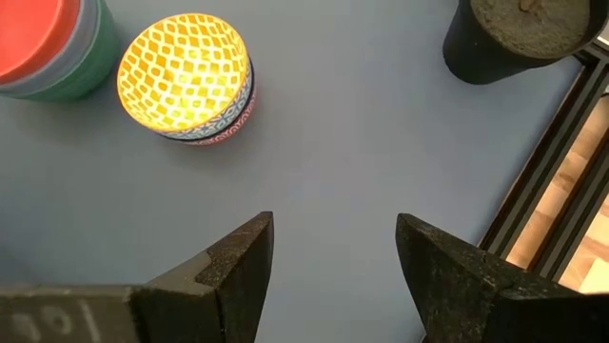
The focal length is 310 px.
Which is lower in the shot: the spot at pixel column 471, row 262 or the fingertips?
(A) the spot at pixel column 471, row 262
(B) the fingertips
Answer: (A) the spot at pixel column 471, row 262
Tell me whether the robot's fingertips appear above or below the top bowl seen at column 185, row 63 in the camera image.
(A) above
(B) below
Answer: (B) below
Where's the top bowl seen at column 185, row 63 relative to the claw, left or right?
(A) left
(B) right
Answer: (A) left
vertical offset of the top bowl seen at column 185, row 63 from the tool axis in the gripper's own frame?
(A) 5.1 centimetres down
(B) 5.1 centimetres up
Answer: (B) 5.1 centimetres up
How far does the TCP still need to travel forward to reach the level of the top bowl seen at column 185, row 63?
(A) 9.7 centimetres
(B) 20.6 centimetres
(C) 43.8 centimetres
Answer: (B) 20.6 centimetres
